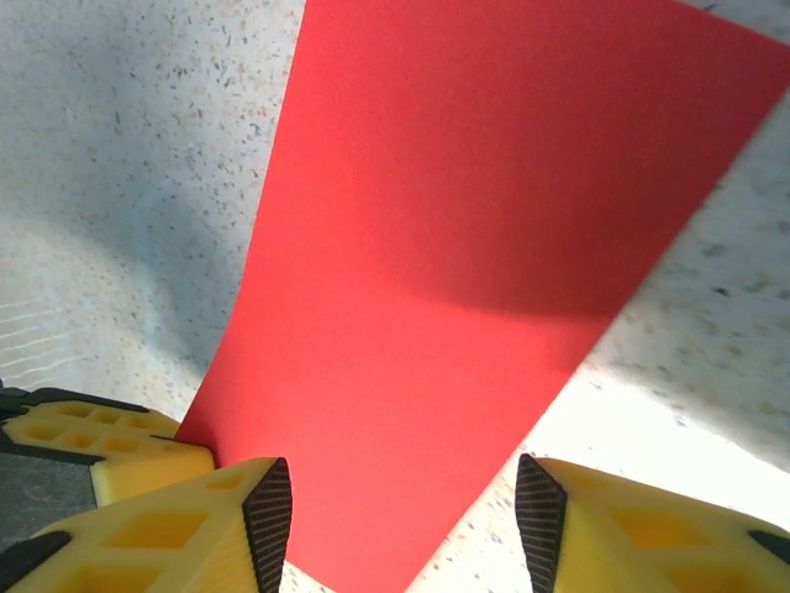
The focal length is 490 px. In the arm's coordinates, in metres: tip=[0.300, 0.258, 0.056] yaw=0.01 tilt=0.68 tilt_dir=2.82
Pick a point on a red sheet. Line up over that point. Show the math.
Red sheet: pixel (489, 163)
Spot straight below the gripper: (510, 395)
Offset right in the image: about -0.006 m
Offset up in the image: about 0.059 m
Image right, in the arm's axes = (cos(yaw), sin(yaw)) = (cos(0.01), sin(0.01)) = (1.000, 0.010)
Image up, in the arm's axes = (-sin(yaw), cos(yaw)) = (-0.010, 1.000)
Move = offset right * image right + offset up * image up = -0.006 * (1.000, 0.010) + 0.059 * (-0.010, 1.000) = (-0.007, 0.059) m
Goal = tip + move = (0.300, 0.258) + (-0.007, 0.059) = (0.293, 0.317) m
Length of the move = sqrt((-0.007)^2 + 0.059^2) = 0.059 m
Lined up before the move (within 0.02 m)? 0.059 >= 0.02, so no
